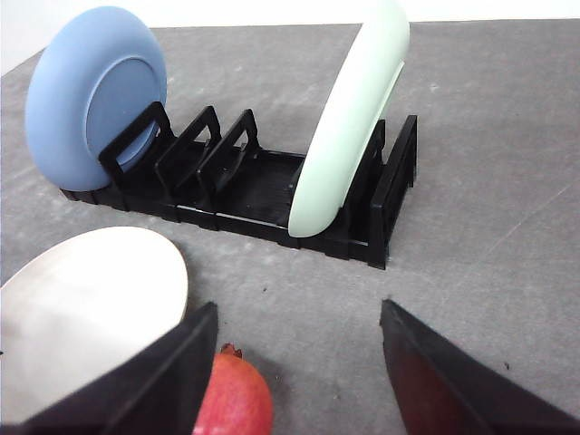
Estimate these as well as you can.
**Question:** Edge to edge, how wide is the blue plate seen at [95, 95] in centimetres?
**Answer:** Around 11.0 cm across.

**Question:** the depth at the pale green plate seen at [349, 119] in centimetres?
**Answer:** 24.7 cm from the camera.

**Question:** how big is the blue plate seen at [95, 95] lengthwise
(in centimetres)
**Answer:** Somewhere around 18.0 cm.

